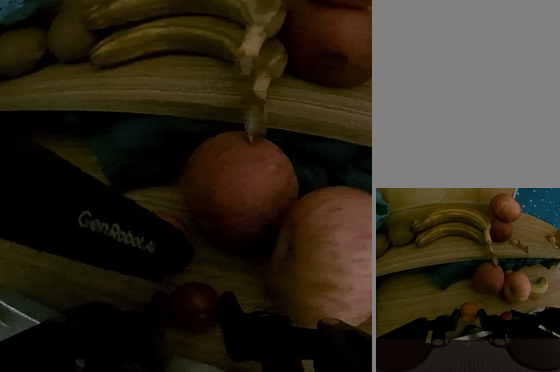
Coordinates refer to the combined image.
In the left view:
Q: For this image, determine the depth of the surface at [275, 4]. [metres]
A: ~0.161 metres
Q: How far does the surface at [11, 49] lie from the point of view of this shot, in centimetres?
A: ~24.3 centimetres
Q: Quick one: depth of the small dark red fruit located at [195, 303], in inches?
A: ~5.6 inches
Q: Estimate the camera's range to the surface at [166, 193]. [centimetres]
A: ~22.2 centimetres
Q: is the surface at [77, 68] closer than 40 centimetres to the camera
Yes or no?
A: Yes
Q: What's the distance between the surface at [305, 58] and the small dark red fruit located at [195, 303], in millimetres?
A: ~148 millimetres
